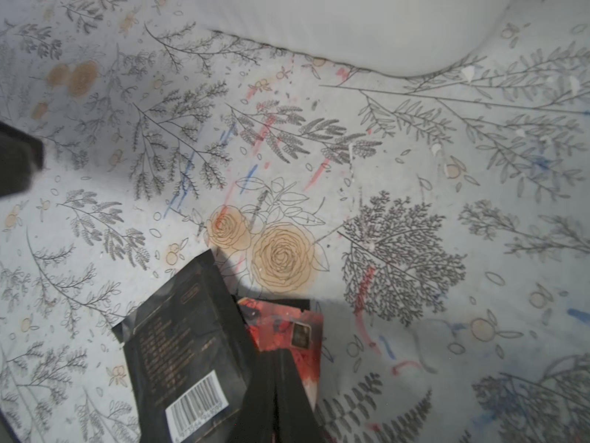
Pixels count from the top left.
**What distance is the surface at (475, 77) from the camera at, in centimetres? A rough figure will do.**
It's roughly 15 centimetres from the lens.

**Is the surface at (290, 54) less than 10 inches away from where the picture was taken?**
yep

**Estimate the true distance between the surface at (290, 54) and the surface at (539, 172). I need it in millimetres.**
Somewhere around 159 millimetres.

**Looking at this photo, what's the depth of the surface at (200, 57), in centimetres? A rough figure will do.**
Its depth is about 20 centimetres.

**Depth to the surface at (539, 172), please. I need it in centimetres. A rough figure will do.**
The camera is 13 centimetres from the surface at (539, 172).

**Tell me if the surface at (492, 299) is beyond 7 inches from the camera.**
nope

